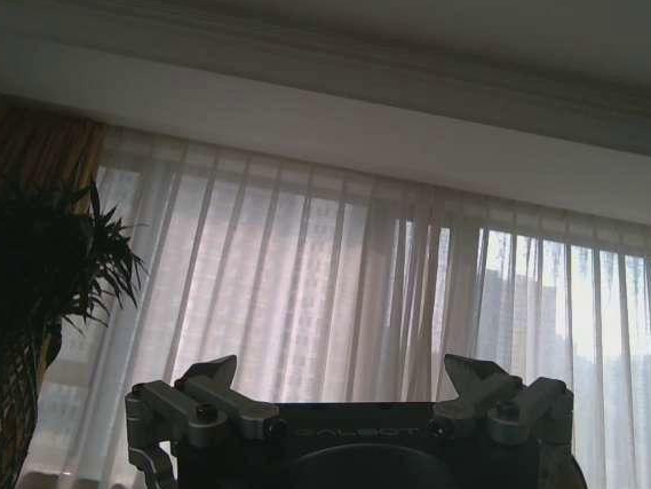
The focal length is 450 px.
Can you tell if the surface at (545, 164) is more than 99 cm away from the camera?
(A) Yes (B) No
(A) Yes
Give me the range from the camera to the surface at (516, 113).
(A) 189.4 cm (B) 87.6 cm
(A) 189.4 cm
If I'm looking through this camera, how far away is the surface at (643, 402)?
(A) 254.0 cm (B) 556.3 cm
(A) 254.0 cm
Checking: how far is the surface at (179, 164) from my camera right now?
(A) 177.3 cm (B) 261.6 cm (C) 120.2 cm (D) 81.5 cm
(B) 261.6 cm
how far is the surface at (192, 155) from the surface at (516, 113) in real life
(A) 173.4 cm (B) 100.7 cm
(A) 173.4 cm
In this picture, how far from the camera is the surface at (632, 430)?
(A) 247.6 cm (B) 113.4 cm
(A) 247.6 cm
